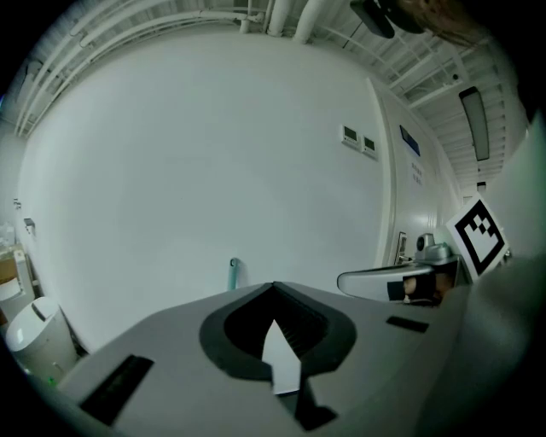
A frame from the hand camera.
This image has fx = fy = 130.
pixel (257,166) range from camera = 36.4 centimeters
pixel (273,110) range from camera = 37.0 centimeters
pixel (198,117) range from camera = 32.0 centimeters
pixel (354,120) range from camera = 44.3 centimeters
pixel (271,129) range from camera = 37.1 centimeters
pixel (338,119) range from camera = 42.5 centimeters
